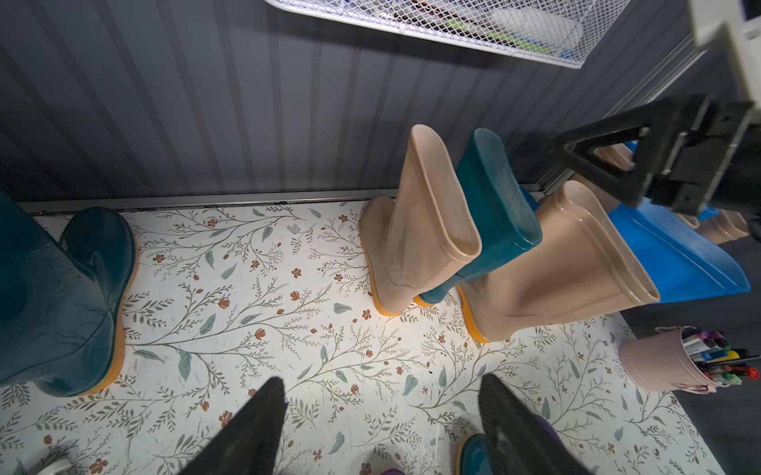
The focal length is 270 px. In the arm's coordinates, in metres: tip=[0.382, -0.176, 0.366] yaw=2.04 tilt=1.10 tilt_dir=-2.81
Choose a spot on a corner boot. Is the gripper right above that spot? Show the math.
Corner boot: pixel (65, 301)
Going straight down, the gripper lands at: (316, 423)
Offset right in the picture ≈ -0.261 m
Offset up in the picture ≈ 0.087 m
Picture right, in the arm's axes = (cos(yaw), sin(yaw)) = (cos(2.04), sin(2.04)) = (-0.452, 0.892)
Picture up, in the arm's axes = (-sin(yaw), cos(yaw)) = (-0.892, -0.452)
Move = offset right × picture right + offset up × picture up = -0.261 × (-0.452, 0.892) + 0.087 × (-0.892, -0.452) = (0.040, -0.272) m
New position = tip + move = (0.382, -0.176) + (0.040, -0.272) = (0.422, -0.448) m
Distance to move = √(0.040² + (-0.272)²) = 0.275 m
Lined up (within 0.02 m)? 0.275 ≥ 0.02, so no
